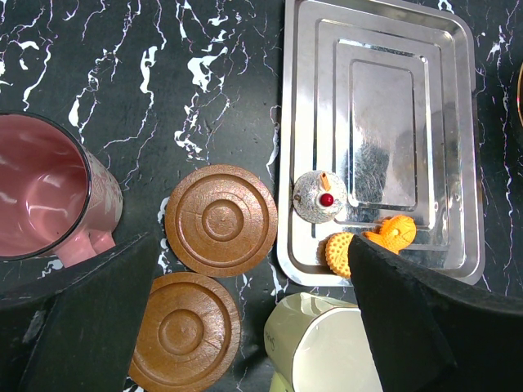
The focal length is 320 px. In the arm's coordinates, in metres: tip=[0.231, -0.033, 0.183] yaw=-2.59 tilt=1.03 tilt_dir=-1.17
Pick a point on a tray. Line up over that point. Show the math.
Tray: pixel (378, 112)
Going straight down, the gripper lands at: (212, 241)
Error right in the image ~ 0.193 m
Error up in the image ~ 0.154 m
Image right, in the arm's axes = (cos(yaw), sin(yaw)) = (cos(-2.59), sin(-2.59)) = (-0.852, -0.524)
Image up, in the arm's axes = (-sin(yaw), cos(yaw)) = (0.524, -0.852)
Move = error right * image right + error up * image up = 0.193 * (-0.852, -0.524) + 0.154 * (0.524, -0.852) = (-0.084, -0.232) m
New position = tip + move = (0.231, -0.033) + (-0.084, -0.232) = (0.147, -0.265) m
Length of the move = sqrt((-0.084)**2 + (-0.232)**2) = 0.247 m
Lined up before the move (within 0.02 m)? 0.247 >= 0.02, so no
